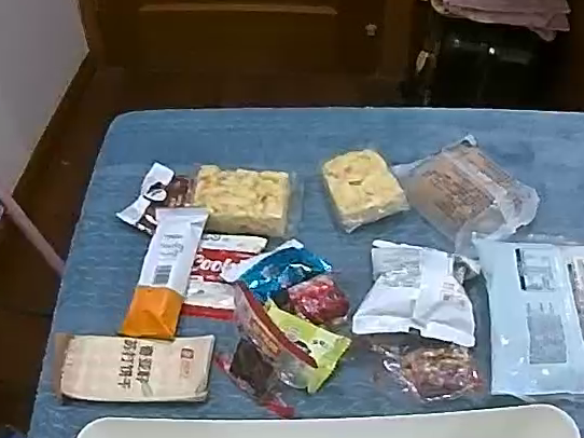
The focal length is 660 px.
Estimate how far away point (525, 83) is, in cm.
132.6
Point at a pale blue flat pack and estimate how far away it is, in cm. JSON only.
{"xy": [558, 316], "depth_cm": 50.0}
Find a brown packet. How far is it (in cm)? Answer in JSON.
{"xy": [134, 367], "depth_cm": 49.6}
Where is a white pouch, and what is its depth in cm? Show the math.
Position in the image: (414, 297)
Endpoints: (369, 288), (470, 299)
Apparent span = √((470 − 369)² + (299 − 288)²) = 102 px
Actual span ≈ 7.8 cm
Depth = focal length × actual span ÷ apparent span = 660 × 7.8 ÷ 102 = 50.5 cm
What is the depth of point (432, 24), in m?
1.396
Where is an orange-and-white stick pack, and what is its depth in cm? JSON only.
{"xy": [167, 287], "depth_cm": 52.8}
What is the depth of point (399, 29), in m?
1.709
